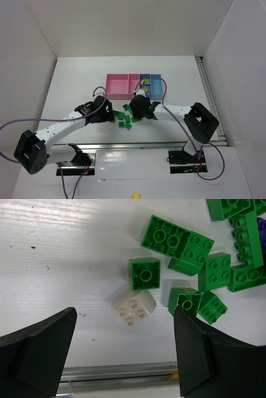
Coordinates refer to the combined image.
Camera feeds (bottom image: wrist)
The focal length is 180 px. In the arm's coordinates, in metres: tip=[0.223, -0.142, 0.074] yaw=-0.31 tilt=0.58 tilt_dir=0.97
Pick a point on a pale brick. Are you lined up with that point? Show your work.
Pale brick: pixel (134, 306)
Spot straight below the gripper: (111, 289)
Offset right in the picture ≈ 0.025 m
Offset up in the picture ≈ -0.016 m
Picture right, in the arm's axes = (cos(yaw), sin(yaw)) = (cos(-0.31), sin(-0.31)) = (0.952, -0.305)
Picture up, in the arm's axes = (-sin(yaw), cos(yaw)) = (0.305, 0.952)
Move = offset right × picture right + offset up × picture up = 0.025 × (0.952, -0.305) + (-0.016) × (0.305, 0.952) = (0.019, -0.023) m
Target = tip + move = (0.223, -0.142) + (0.019, -0.023) = (0.242, -0.165) m
Distance to move = √(0.019² + (-0.023)²) = 0.030 m
Lined up (within 0.02 m)? 0.030 ≥ 0.02, so no
